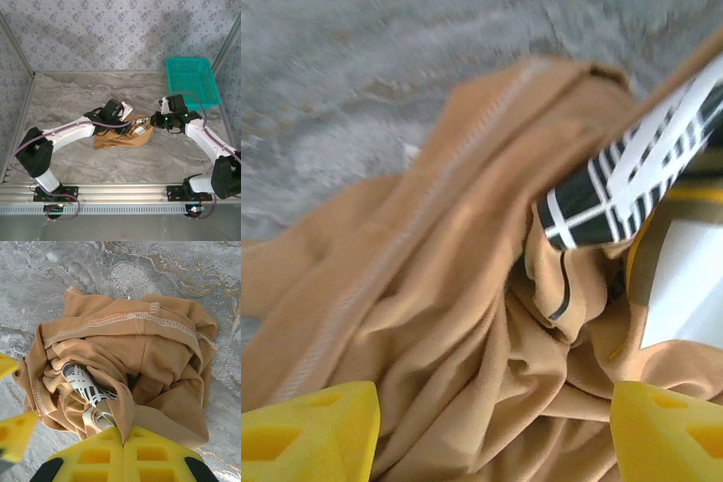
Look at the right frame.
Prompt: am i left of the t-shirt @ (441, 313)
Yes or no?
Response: No

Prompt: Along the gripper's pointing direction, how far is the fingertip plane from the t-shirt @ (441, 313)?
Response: 41 millimetres

